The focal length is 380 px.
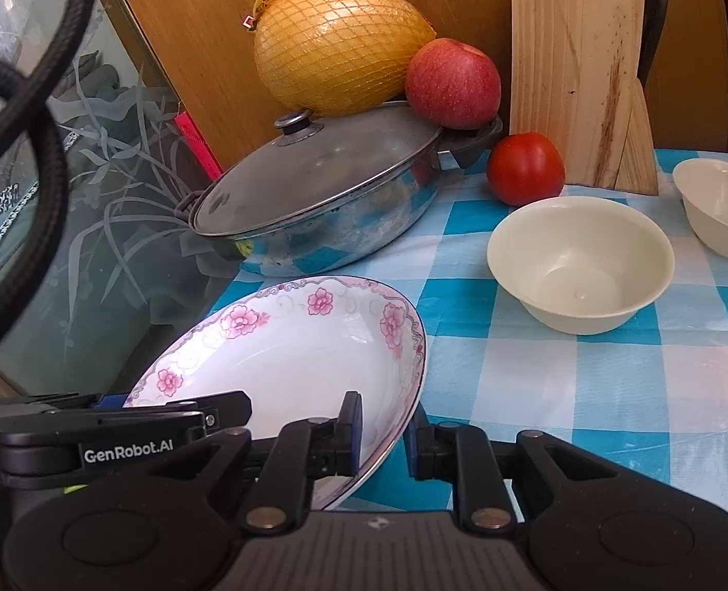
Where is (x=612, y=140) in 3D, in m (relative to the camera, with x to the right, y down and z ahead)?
(0.214, -0.140, 0.264)

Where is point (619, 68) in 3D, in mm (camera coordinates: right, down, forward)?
(201, -186, 216)

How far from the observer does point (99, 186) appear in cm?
57.1

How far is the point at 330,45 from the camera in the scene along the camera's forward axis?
0.869 ft

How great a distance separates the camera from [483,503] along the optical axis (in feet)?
0.191

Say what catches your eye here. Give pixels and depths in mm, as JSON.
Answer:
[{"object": "checked worktop", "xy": [632, 395], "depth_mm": 164}]

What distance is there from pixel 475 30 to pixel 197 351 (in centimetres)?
38.8

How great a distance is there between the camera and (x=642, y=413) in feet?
0.506

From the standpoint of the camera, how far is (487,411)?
19.4cm

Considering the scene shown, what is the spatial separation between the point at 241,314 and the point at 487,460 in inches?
7.27

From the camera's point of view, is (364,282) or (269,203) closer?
(364,282)

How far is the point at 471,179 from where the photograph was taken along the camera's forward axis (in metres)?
0.383

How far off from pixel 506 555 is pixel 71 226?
2.472 feet

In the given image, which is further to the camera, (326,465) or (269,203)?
(269,203)

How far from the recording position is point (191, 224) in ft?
1.109

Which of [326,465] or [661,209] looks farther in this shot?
[661,209]

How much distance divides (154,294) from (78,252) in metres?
0.190

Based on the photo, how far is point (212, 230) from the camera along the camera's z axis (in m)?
0.302
